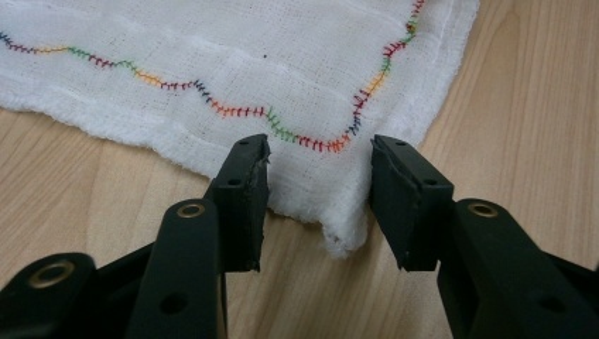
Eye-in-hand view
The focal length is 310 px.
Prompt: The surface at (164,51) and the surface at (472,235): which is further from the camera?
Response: The surface at (164,51)

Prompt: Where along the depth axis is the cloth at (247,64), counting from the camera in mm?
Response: 126 millimetres

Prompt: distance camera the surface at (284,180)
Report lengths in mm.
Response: 102 millimetres

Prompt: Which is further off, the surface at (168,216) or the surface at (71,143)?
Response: The surface at (71,143)

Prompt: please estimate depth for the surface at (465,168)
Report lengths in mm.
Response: 115 millimetres

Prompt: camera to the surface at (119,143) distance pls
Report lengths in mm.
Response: 117 millimetres

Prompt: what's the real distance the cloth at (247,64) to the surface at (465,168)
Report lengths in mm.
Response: 95 millimetres

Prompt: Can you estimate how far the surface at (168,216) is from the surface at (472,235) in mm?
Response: 65 millimetres

